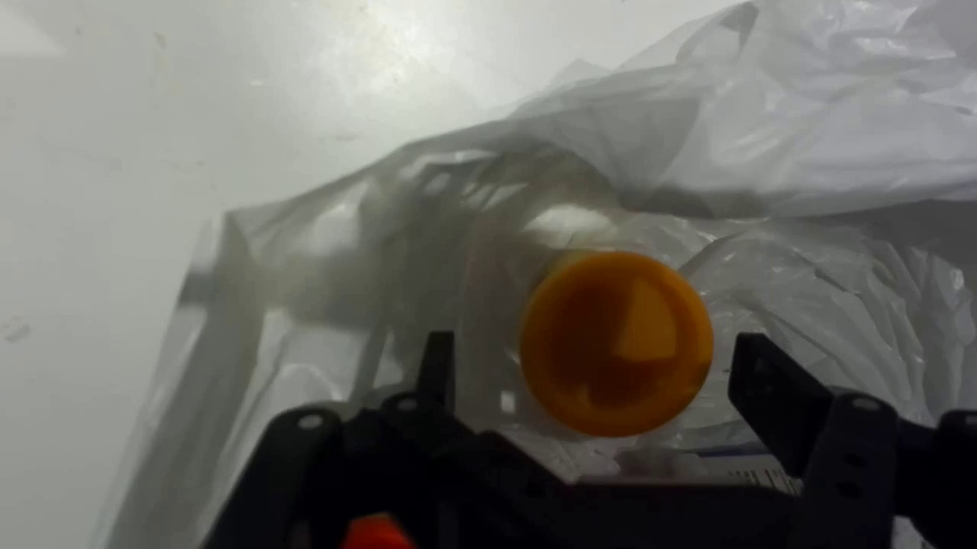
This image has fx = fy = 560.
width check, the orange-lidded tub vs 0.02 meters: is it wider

yes

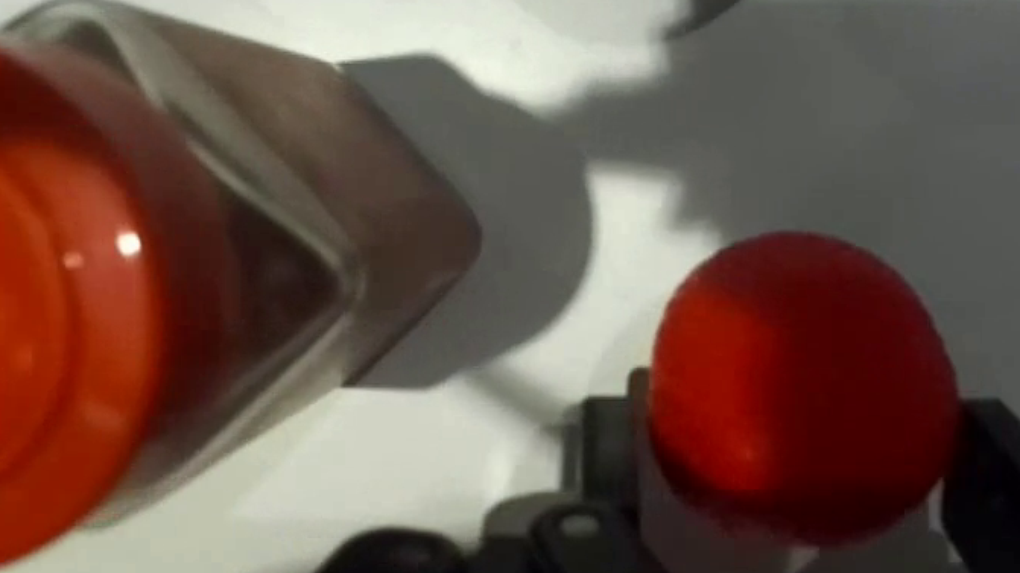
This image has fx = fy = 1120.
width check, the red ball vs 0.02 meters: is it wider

yes

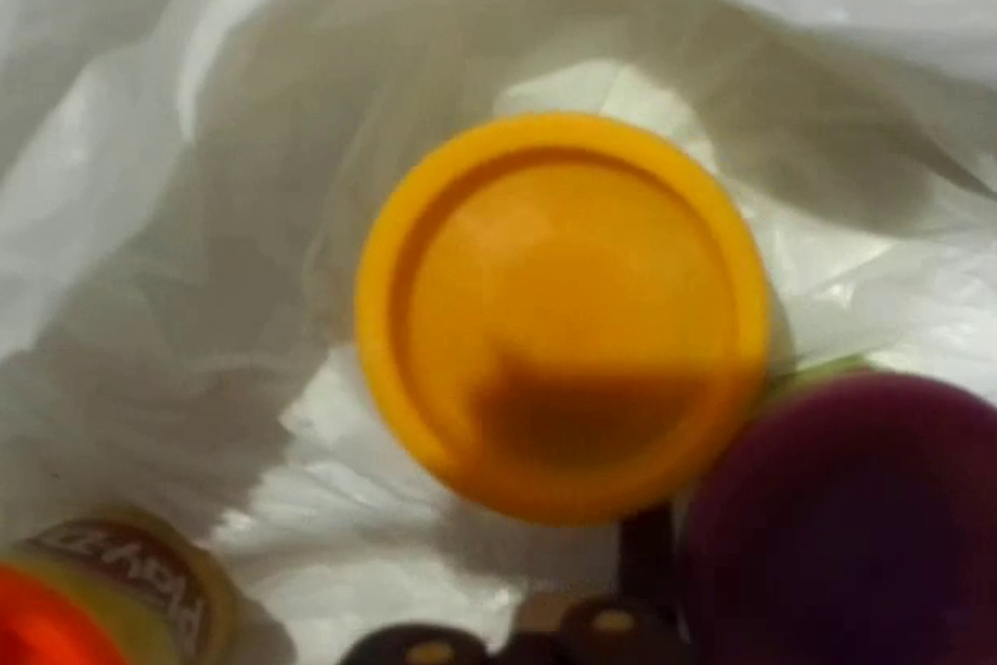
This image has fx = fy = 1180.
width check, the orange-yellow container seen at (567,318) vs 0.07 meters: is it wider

no

